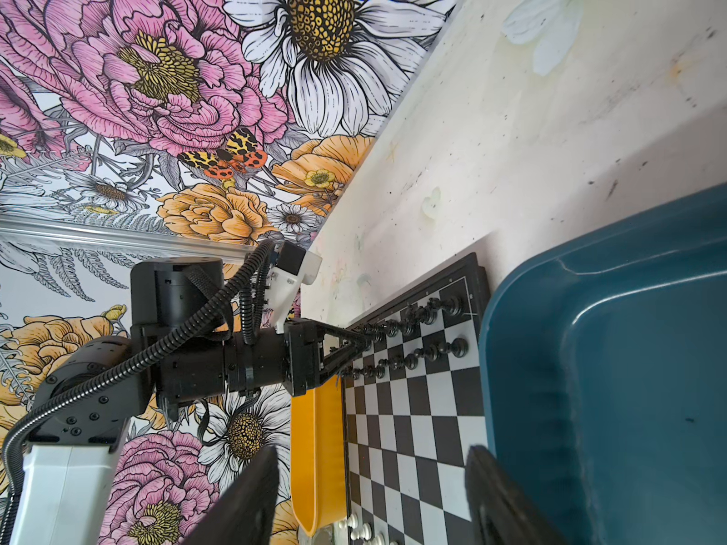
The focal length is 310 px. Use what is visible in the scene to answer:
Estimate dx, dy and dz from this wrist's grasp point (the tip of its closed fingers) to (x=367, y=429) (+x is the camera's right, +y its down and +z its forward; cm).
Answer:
(0.4, 14.1, 30.5)

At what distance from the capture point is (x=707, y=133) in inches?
6.00

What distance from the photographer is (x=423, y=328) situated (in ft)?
1.018

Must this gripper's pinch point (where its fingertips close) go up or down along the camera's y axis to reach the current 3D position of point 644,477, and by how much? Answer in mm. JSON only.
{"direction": "down", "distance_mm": 46}

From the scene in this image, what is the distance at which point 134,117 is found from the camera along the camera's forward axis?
0.492 meters

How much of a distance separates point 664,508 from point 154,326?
0.360 metres

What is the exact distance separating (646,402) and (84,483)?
40.3 cm

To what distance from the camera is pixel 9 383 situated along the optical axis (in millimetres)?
621

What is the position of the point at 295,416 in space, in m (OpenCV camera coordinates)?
(-0.134, 0.267, 0.591)

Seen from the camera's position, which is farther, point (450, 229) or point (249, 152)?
point (249, 152)

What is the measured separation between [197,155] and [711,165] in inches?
25.38

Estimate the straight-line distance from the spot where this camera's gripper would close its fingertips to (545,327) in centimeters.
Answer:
15.2

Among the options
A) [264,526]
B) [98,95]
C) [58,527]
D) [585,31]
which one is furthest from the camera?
[98,95]

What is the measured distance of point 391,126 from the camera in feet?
1.516

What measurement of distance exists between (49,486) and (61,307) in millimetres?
629

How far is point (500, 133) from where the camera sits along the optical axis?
0.271m

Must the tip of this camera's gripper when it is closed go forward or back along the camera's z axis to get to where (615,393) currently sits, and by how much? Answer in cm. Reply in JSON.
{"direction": "forward", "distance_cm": 7.6}

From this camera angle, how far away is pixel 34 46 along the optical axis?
398 mm

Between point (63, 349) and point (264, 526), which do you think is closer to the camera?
point (264, 526)

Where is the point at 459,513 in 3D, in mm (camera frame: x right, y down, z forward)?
(80, 188, 242)

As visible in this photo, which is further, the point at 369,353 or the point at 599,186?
the point at 369,353

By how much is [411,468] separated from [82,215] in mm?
847

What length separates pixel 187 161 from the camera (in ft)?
1.909

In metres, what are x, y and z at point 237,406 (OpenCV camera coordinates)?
(-0.320, 0.321, 0.770)

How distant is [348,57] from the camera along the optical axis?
425mm

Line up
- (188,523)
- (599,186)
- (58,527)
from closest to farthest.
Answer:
(599,186)
(58,527)
(188,523)

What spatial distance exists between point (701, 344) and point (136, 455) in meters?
0.907
